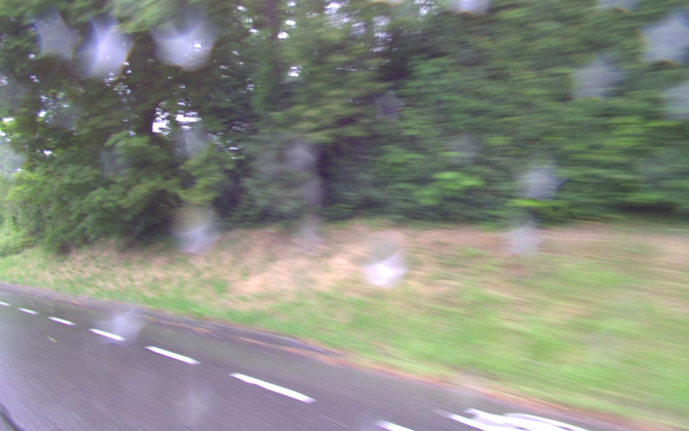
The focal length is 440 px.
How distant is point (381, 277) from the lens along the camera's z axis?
7.39 metres

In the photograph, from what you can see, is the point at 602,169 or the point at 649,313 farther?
the point at 602,169

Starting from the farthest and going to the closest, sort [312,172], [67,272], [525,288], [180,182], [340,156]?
1. [67,272]
2. [180,182]
3. [340,156]
4. [312,172]
5. [525,288]

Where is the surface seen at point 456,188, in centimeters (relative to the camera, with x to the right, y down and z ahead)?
(192, -44, 791)

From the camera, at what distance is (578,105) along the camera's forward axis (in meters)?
6.71

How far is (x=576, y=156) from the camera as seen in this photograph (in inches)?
269

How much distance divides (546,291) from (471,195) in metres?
2.25

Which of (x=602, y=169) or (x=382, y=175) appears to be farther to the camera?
(x=382, y=175)

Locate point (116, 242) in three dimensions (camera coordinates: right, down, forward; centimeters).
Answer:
(-794, 92, 1486)

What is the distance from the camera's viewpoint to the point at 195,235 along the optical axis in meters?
12.5

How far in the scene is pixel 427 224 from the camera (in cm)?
828

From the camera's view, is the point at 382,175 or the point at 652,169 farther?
the point at 382,175

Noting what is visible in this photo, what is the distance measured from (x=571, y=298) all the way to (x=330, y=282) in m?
3.69

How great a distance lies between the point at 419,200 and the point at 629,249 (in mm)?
3281

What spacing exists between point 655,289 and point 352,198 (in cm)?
539

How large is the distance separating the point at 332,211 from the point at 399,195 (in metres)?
1.82

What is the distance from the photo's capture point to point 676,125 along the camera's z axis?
6.10 m

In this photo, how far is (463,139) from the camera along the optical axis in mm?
7757

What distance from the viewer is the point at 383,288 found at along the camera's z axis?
22.9 feet

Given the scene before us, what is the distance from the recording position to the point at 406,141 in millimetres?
8304

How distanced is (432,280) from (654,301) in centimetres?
268

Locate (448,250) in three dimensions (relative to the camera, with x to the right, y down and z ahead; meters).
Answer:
(1.70, 0.56, 7.51)

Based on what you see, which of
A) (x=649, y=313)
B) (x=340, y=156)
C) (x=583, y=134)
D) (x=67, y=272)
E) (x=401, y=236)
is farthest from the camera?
(x=67, y=272)
